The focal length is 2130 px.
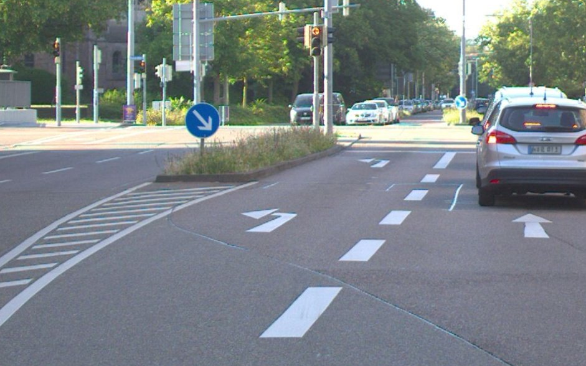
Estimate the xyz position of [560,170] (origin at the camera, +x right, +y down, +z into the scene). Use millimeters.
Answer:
(3523, -162, 28019)

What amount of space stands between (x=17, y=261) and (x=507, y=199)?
11.4m

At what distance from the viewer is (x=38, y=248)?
20315 mm

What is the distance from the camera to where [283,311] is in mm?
14160

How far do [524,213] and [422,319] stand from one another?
13.0m

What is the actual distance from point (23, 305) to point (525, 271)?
461 cm

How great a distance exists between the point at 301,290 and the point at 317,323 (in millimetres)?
2077

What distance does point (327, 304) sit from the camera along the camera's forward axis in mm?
14567

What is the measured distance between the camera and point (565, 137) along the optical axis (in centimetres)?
2786

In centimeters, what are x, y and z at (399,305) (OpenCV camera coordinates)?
(72, 83, 1451)

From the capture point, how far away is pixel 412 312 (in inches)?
552

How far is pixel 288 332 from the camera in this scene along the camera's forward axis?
42.3ft

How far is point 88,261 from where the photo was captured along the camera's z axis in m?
18.7

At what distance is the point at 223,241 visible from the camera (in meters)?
20.7

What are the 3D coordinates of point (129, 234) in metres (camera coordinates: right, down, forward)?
(-1.68, 0.52, 22.08)

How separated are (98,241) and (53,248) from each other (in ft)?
2.72

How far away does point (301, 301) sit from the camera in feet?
48.3
